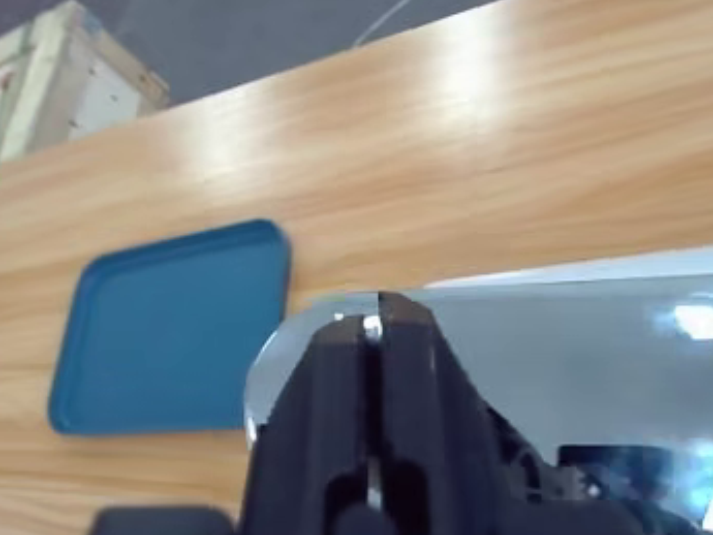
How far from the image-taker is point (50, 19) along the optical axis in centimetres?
128.4

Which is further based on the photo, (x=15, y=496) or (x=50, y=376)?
(x=50, y=376)

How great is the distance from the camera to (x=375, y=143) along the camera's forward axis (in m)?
0.478

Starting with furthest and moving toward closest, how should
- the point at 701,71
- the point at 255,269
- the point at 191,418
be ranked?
the point at 255,269
the point at 191,418
the point at 701,71

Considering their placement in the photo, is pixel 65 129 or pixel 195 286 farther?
pixel 65 129

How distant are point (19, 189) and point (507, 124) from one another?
0.560 m

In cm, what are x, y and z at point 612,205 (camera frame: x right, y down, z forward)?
(14.9, -3.5, 36.6)

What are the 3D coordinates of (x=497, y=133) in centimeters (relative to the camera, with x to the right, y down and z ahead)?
(9.4, -8.8, 42.8)

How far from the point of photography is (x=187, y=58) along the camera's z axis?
210.9 centimetres

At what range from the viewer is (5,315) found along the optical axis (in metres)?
0.626

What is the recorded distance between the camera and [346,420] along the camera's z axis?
0.277ft

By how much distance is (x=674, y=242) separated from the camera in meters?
0.339

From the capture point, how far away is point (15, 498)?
1.656 ft

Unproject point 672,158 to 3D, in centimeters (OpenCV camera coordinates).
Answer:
(18.0, -6.1, 36.1)

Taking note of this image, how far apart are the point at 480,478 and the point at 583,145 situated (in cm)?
35.5

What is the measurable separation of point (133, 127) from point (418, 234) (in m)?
0.369

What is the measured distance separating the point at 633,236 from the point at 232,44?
186.5cm

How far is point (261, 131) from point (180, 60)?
1739mm

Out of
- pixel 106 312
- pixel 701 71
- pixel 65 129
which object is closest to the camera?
pixel 701 71

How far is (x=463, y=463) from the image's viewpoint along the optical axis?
0.077 meters

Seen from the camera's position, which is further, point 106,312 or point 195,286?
point 106,312

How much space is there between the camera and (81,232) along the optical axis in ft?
2.035

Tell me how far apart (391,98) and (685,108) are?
20.5cm
